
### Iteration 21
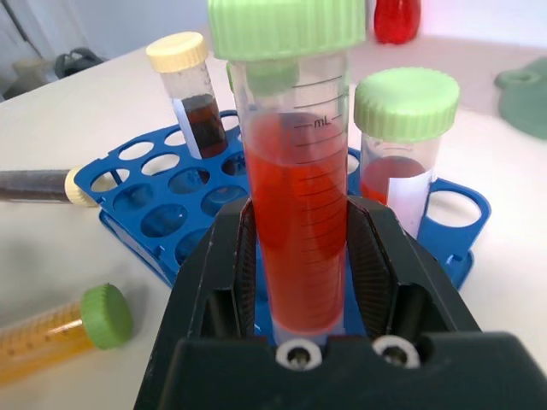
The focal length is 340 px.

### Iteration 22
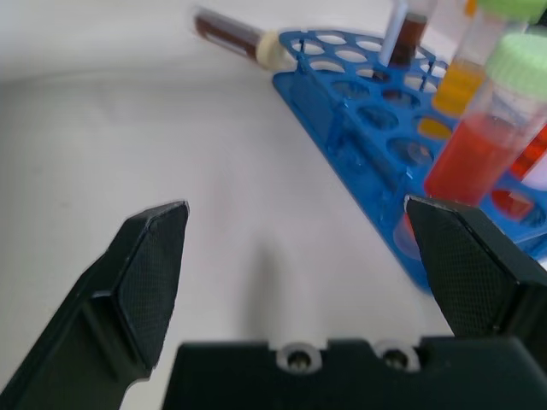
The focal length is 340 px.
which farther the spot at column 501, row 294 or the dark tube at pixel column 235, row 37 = The dark tube at pixel column 235, row 37
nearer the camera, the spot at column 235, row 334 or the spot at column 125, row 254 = The spot at column 125, row 254
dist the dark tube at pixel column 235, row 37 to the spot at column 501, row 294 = 329 millimetres
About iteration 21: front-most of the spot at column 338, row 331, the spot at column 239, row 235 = The spot at column 239, row 235
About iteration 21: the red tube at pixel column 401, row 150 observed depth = 115 millimetres
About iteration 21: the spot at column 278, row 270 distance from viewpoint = 108 millimetres
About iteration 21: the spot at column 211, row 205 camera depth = 202 millimetres
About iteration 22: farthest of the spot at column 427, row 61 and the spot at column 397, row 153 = The spot at column 427, row 61
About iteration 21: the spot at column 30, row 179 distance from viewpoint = 283 millimetres
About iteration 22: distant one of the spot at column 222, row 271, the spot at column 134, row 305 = The spot at column 222, row 271
